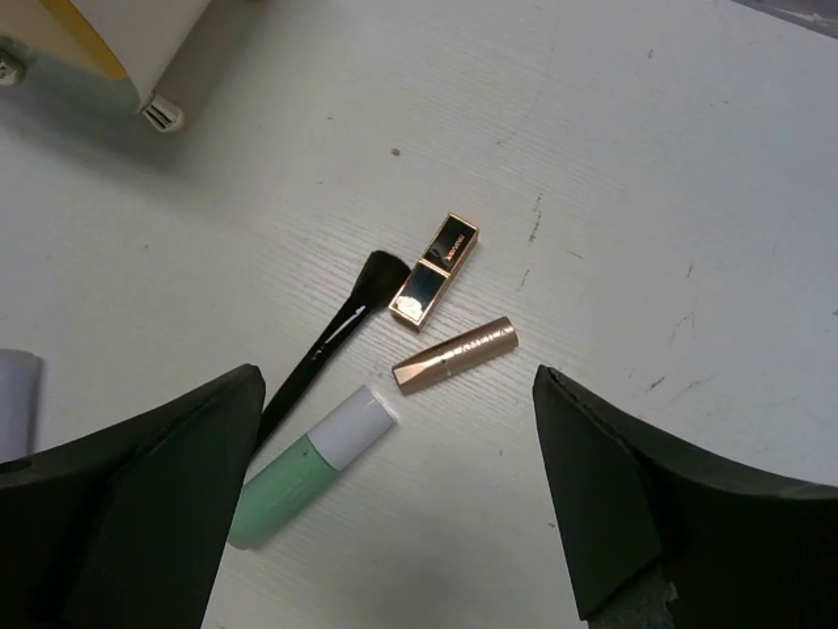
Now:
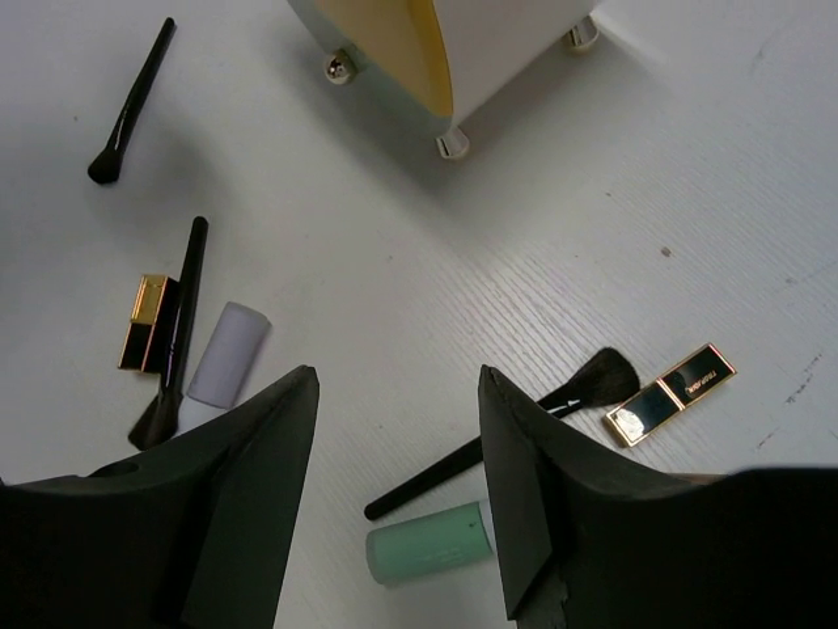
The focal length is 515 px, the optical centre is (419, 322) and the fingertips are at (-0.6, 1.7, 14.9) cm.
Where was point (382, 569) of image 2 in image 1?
[239, 532]
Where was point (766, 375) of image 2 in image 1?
[507, 224]
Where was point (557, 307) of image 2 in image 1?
[320, 234]
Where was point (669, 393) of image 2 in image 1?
[434, 268]
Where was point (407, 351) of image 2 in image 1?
[196, 327]
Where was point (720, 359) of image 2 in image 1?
[463, 223]
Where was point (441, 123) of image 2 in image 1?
[127, 91]
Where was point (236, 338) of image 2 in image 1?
[5, 387]
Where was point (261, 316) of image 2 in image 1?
[24, 354]
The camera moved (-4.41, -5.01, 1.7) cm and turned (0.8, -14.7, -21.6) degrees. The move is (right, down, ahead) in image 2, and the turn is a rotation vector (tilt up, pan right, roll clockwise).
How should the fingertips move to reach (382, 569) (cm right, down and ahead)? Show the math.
Same point in image 1: (239, 532)
Lens distortion: small
Corrected for the turn = (239, 532) rotated by (-0.8, 14.7, 21.6) degrees = (314, 473)
Parallax in y = 473 − 569 = -96 px
Pixels from centre = 473 − 322 = 151 px
Depth = (focal length × move down − pixels from centre × move ahead) ÷ parallax = (515 × (-5.01) − 151 × 1.7) ÷ (-96) = (-2580.15 − 256.7) ÷ (-96) = -2836.85 ÷ (-96) = 29.6 cm
Right of the camera = (x − centre x) × depth ÷ focal length = (382 − 419) × 29.6 ÷ 515 = -2.1 cm
Down from the camera = (y − centre y) × depth ÷ focal length = (569 − 322) × 29.6 ÷ 515 = 14.2 cm
From the fingertips = (right, down, depth) − fingertips = (-2.1, 14.2, 29.6) − (-0.6, 1.7, 14.9) = (-1.5, 12.5, 14.7) cm
Between the fingers? no
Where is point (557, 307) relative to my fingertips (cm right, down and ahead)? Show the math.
Same point in image 1: (320, 234)
Lens distortion: small
Corrected for the turn = (320, 234) rotated by (-0.8, 14.7, 21.6) degrees = (488, 237)
Parallax in y = 237 − 307 = -70 px
Pixels from centre = 237 − 322 = -85 px
Depth = (focal length × move down − pixels from centre × move ahead) ÷ parallax = (515 × (-5.01) − (-85) × 1.7) ÷ (-70) = (-2580.15 − (-144.5)) ÷ (-70) = -2435.65 ÷ (-70) = 34.8 cm
Right of the camera = (x − centre x) × depth ÷ focal length = (557 − 419) × 34.8 ÷ 515 = 9.3 cm
Down from the camera = (y − centre y) × depth ÷ focal length = (307 − 322) × 34.8 ÷ 515 = -1.0 cm
From the fingertips = (right, down, depth) − fingertips = (9.3, -1.0, 34.8) − (-0.6, 1.7, 14.9) = (9.9, -2.7, 19.9) cm
Between the fingers? no
